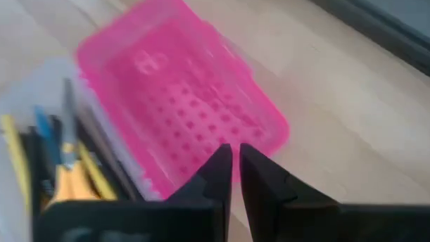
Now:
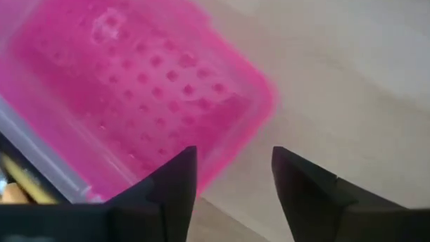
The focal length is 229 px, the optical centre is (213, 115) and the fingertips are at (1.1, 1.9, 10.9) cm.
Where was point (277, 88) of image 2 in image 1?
[291, 127]
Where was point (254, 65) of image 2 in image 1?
[276, 108]
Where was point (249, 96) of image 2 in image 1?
[269, 129]
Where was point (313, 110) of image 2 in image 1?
[315, 149]
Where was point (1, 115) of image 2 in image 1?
[94, 108]
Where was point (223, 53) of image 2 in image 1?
[255, 97]
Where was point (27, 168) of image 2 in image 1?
[93, 151]
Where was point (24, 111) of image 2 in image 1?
[107, 109]
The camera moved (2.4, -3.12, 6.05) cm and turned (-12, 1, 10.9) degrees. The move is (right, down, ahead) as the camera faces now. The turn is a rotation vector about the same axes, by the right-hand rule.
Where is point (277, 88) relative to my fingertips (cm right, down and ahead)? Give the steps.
In image 1: (291, 127)
Lens distortion: small
Without the rotation = (291, 127) rotated by (12, -1, -10.9) degrees = (284, 64)
Shift in y = 64 - 88 = -24 px
Pixels from centre = 64 - 115 = -51 px
Depth = (focal length * move down - pixels from centre * move ahead) / shift = (229 * (-3.12) - (-51) * 6.05) / (-24) = (-714.48 - (-308.55)) / (-24) = -405.93 / (-24) = 16.9 cm
Right of the camera = (x - centre x) * depth / focal length = (277 - 213) * 16.9 / 229 = 4.7 cm
Down from the camera = (y - centre y) * depth / focal length = (88 - 115) * 16.9 / 229 = -2.0 cm
Offset = (right, down, depth) - fingertips = (4.7, -2.0, 16.9) - (1.1, 1.9, 10.9) = (3.6, -3.9, 6.0) cm
Between the fingers? no
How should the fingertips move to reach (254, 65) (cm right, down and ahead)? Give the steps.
In image 1: (276, 108)
Lens distortion: small
Without the rotation = (276, 108) rotated by (12, -1, -10.9) degrees = (267, 47)
Shift in y = 47 - 65 = -18 px
Pixels from centre = 47 - 115 = -68 px
Depth = (focal length * move down - pixels from centre * move ahead) / shift = (229 * (-3.12) - (-68) * 6.05) / (-18) = (-714.48 - (-411.4)) / (-18) = -303.08 / (-18) = 16.8 cm
Right of the camera = (x - centre x) * depth / focal length = (254 - 213) * 16.8 / 229 = 3.0 cm
Down from the camera = (y - centre y) * depth / focal length = (65 - 115) * 16.8 / 229 = -3.7 cm
Offset = (right, down, depth) - fingertips = (3.0, -3.7, 16.8) - (1.1, 1.9, 10.9) = (1.9, -5.6, 5.9) cm
Between the fingers? no
